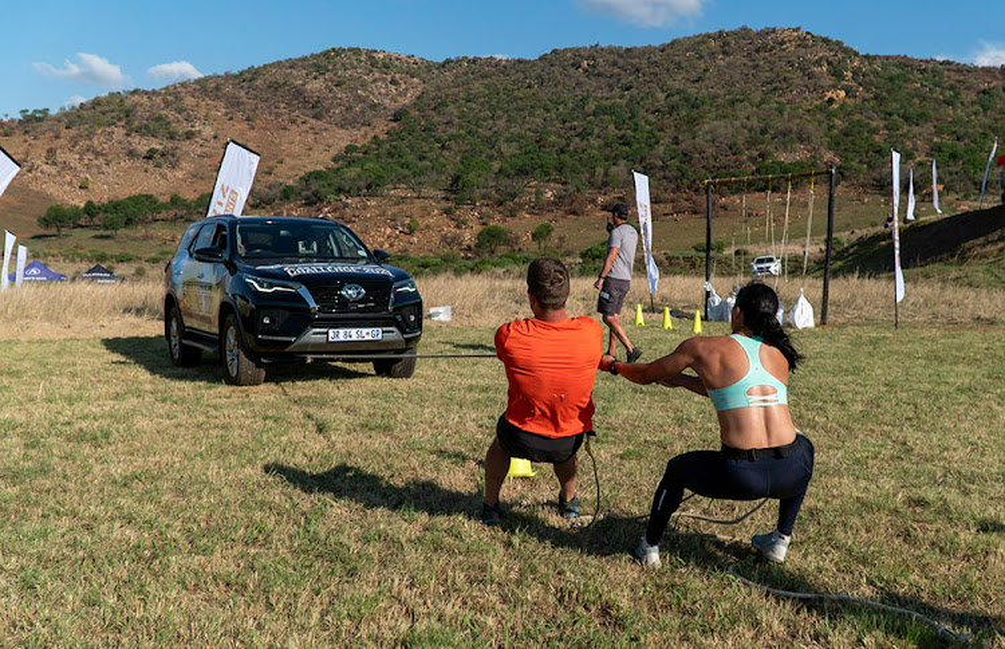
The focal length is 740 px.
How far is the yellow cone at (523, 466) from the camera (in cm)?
464.5
